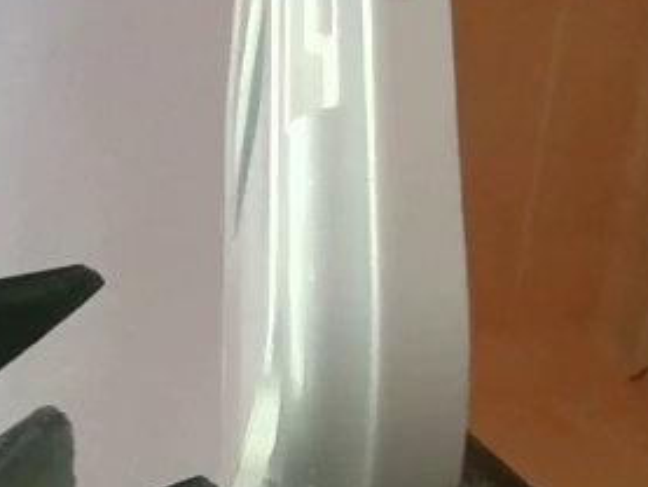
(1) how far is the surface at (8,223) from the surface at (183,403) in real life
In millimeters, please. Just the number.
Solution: 184
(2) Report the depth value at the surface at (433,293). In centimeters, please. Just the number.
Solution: 10.3
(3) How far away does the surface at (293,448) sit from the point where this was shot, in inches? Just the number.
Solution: 4.1
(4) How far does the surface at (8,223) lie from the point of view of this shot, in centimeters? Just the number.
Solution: 68.0
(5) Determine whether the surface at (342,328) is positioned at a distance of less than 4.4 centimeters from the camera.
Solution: nope
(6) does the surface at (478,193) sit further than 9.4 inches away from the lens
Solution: yep
